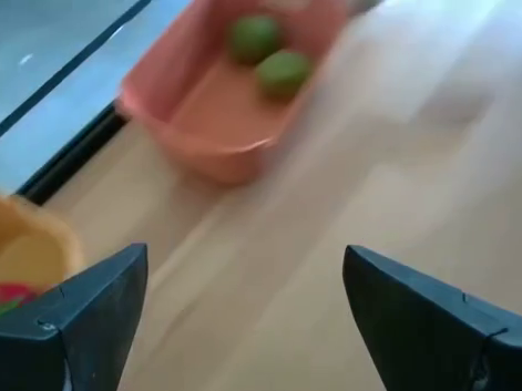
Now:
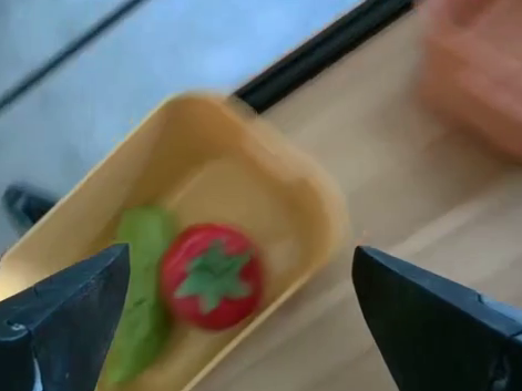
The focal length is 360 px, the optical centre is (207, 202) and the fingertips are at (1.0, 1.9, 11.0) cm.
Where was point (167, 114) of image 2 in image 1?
out of view
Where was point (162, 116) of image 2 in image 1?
out of view
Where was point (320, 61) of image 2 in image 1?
[78, 156]
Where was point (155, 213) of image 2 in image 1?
out of view
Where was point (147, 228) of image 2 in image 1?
out of view
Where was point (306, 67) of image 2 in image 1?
[67, 162]
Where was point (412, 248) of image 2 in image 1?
[174, 262]
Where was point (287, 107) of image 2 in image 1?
[63, 193]
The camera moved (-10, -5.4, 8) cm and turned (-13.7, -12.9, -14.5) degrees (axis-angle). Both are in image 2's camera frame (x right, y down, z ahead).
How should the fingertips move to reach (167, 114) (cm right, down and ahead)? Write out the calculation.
Match in image 1: out of view, so can't triangulate
Depth ≈ 23.5 cm
Right of the camera = (x − centre x) × depth / focal length = (167 − 207) × 23.5 / 360 = -2.6 cm
Down from the camera = (y − centre y) × depth / focal length = (114 − 202) × 23.5 / 360 = -5.7 cm
From the fingertips = (right, down, depth) − fingertips = (-2.6, -5.7, 23.5) − (1.0, 1.9, 11.0) = (-3.6, -7.6, 12.5) cm
Between the fingers? no
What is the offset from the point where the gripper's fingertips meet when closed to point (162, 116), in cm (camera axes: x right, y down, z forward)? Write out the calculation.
Match in image 1: out of view, so can't triangulate
Depth ≈ 23.5 cm
Right of the camera = (x − centre x) × depth / focal length = (162 − 207) × 23.5 / 360 = -2.9 cm
Down from the camera = (y − centre y) × depth / focal length = (116 − 202) × 23.5 / 360 = -5.6 cm
From the fingertips = (right, down, depth) − fingertips = (-2.9, -5.6, 23.5) − (1.0, 1.9, 11.0) = (-3.9, -7.5, 12.5) cm
Between the fingers? no
